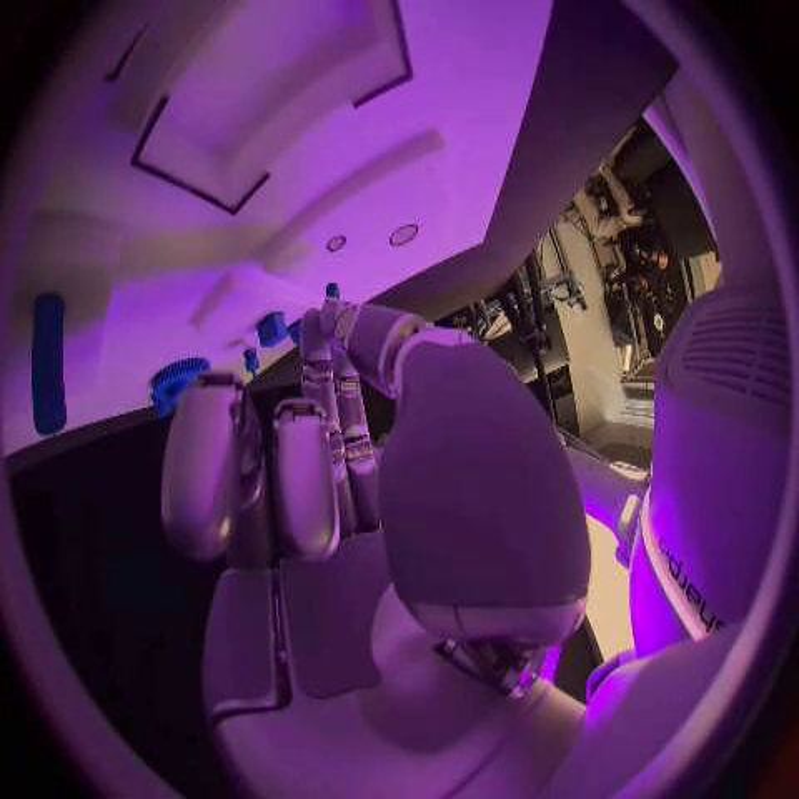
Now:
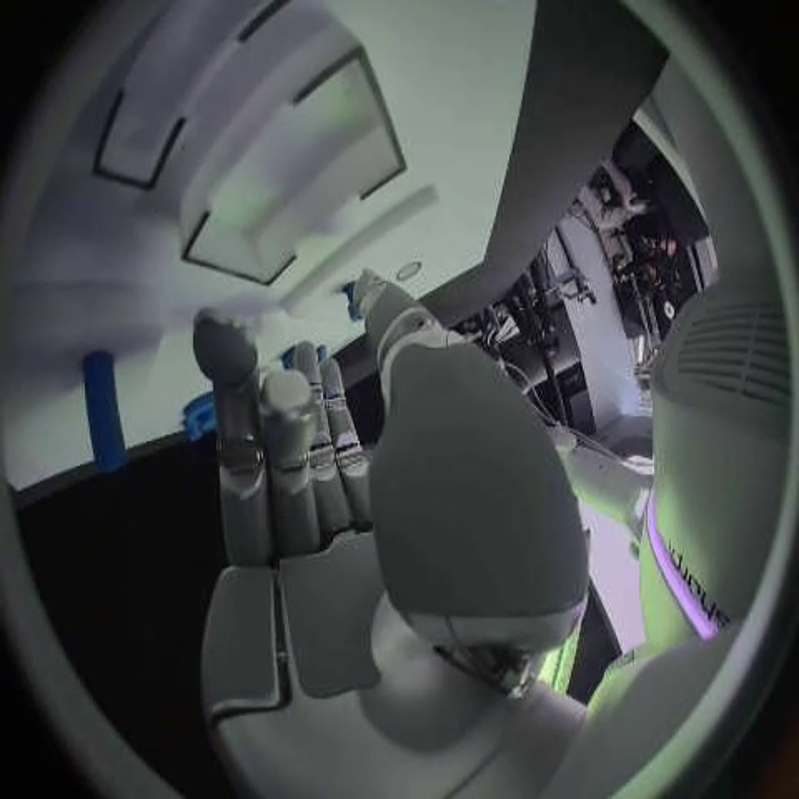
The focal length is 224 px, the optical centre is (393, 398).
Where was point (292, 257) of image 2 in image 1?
[265, 175]
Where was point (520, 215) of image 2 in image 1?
[526, 194]
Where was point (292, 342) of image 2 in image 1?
[269, 306]
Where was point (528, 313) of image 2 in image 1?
[522, 311]
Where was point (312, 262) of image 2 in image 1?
[294, 201]
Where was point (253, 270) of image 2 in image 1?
[217, 189]
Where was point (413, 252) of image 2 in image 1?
[411, 211]
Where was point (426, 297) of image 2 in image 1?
[421, 275]
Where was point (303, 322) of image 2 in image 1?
[282, 282]
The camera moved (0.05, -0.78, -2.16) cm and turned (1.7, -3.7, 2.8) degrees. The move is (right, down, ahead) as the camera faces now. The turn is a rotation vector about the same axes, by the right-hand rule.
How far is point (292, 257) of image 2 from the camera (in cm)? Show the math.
In image 1: (265, 175)
Lens distortion: too large to triangulate
Depth by eye: about 7.5 cm
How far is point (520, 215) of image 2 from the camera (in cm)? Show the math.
In image 1: (526, 194)
Lens distortion: too large to triangulate
Depth by eye: about 16.3 cm
